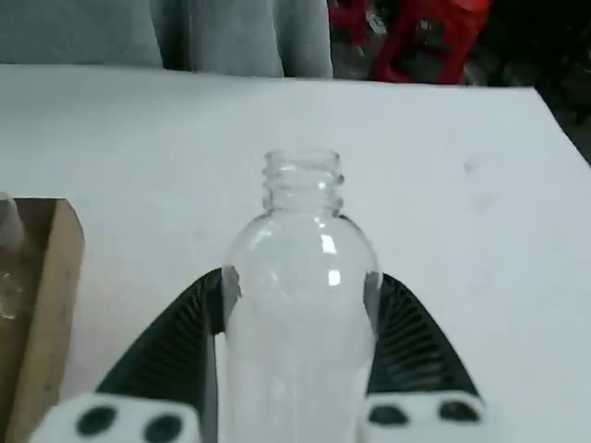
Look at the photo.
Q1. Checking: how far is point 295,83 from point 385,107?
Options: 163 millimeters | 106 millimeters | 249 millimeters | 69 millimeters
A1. 106 millimeters

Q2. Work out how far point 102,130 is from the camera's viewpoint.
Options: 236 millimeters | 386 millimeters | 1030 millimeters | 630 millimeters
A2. 386 millimeters

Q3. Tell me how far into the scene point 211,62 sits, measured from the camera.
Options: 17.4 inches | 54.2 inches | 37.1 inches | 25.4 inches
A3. 17.4 inches

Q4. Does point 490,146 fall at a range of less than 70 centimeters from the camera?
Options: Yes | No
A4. Yes

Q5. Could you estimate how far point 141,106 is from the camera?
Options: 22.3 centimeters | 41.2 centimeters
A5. 41.2 centimeters

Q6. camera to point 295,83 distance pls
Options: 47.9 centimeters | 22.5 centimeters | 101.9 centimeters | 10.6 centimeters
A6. 47.9 centimeters

